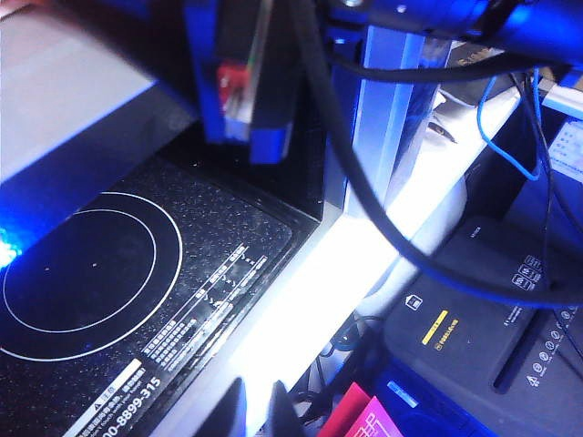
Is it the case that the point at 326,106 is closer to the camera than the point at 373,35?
yep

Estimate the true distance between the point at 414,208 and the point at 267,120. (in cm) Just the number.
36.6

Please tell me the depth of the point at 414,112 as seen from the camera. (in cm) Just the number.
32.4

